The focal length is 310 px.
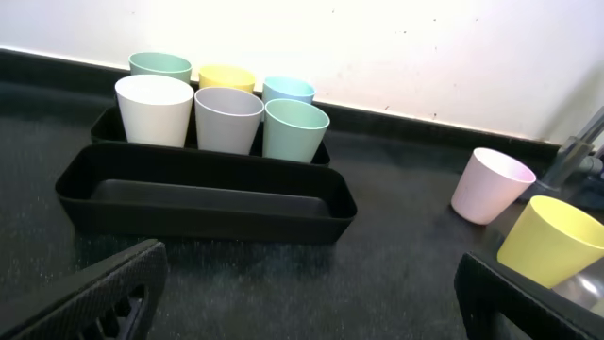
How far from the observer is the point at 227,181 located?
1.120 feet

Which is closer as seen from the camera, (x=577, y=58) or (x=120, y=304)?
(x=120, y=304)

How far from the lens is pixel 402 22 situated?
0.46 meters

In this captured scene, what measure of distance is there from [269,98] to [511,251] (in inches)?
13.39

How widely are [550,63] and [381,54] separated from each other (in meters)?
0.33

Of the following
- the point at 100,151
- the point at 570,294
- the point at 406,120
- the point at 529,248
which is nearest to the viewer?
the point at 100,151

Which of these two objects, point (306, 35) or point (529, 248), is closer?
point (529, 248)

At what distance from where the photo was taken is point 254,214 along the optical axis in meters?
0.26

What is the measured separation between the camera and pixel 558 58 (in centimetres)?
54.2

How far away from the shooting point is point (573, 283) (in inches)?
14.03

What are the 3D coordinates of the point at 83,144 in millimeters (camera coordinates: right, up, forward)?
(-249, 31, 357)

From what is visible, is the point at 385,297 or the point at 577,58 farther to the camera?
the point at 577,58

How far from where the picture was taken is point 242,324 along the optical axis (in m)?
0.23

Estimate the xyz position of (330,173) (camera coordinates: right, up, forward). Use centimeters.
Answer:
(4.0, -0.3, 34.3)

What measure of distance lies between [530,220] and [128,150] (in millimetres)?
413

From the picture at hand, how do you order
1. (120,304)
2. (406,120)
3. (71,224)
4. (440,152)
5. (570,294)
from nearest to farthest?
(120,304), (71,224), (570,294), (406,120), (440,152)

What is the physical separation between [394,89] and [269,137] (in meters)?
0.28

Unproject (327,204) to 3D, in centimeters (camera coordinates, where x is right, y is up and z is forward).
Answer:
(3.8, -4.0, 36.1)

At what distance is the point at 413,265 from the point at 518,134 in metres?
0.49

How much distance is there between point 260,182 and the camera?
1.144 ft

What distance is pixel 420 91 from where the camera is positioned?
1.752ft

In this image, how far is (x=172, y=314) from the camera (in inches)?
8.67

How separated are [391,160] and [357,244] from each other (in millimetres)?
229
